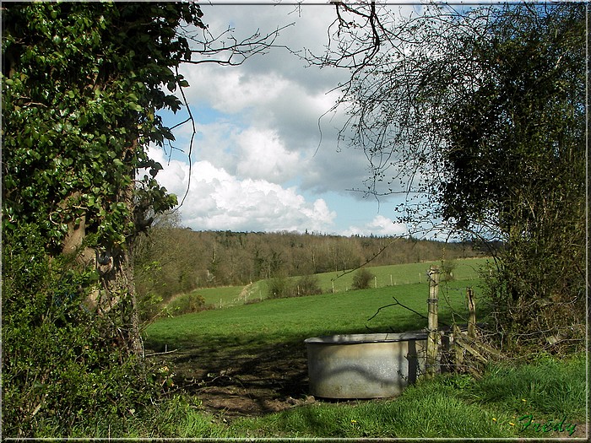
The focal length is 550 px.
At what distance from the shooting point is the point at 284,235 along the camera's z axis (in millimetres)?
34438

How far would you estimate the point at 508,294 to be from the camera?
714 cm

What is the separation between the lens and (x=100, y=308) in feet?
14.8

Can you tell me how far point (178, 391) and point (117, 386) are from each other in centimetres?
100

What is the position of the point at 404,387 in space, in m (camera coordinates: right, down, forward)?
(1.42, 2.16, 7.14)

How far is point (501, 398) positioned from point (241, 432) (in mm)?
2420

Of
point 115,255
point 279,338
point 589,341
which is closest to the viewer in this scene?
point 115,255

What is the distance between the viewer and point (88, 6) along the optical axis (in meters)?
4.51

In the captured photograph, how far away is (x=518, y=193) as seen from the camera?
717cm

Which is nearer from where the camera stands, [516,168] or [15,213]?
[15,213]

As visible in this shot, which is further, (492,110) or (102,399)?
(492,110)

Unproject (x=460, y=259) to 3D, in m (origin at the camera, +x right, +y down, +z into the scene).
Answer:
(2.34, 0.54, 7.79)

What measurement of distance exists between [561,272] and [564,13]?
3451 millimetres

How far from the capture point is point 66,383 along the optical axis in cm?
396

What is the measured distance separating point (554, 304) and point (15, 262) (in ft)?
19.8

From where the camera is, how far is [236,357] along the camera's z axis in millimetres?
12438

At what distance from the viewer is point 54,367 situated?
3.94m

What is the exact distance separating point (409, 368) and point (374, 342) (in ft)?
1.90

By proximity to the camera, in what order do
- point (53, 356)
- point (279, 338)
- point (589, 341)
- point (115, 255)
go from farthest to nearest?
1. point (279, 338)
2. point (589, 341)
3. point (115, 255)
4. point (53, 356)

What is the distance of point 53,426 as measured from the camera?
12.7ft

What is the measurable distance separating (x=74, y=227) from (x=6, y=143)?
833 mm

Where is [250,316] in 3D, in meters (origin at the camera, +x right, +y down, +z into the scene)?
(-2.30, 4.81, 27.94)

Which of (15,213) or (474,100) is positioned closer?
(15,213)
